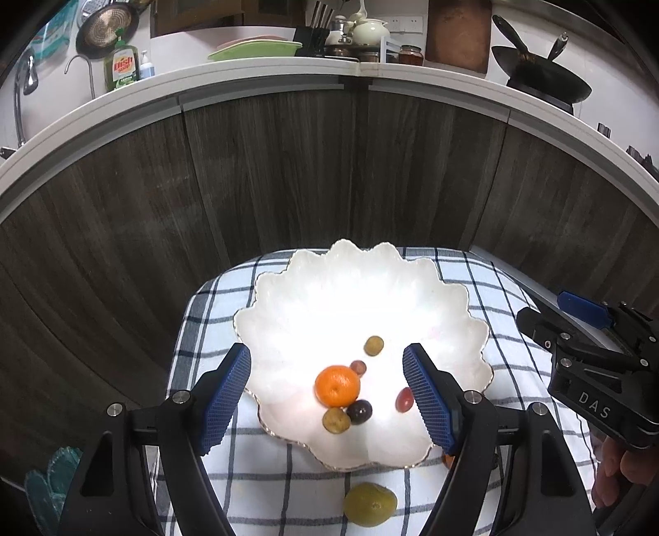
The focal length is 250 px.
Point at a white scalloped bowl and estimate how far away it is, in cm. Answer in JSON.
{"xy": [312, 317], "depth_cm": 33.0}
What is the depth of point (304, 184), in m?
0.58
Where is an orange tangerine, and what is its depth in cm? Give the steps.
Position in the image: (337, 384)
Opposite edges: (314, 386), (360, 386)
Span in pixels = 360 − 314 = 46 px
Physical span ≈ 4.5 cm
Depth = focal length × physical span ÷ span in pixels = 250 × 4.5 ÷ 46 = 24.5 cm
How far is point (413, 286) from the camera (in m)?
0.34
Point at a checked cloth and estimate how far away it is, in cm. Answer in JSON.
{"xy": [271, 486], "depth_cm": 18.7}
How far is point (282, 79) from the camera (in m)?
0.38
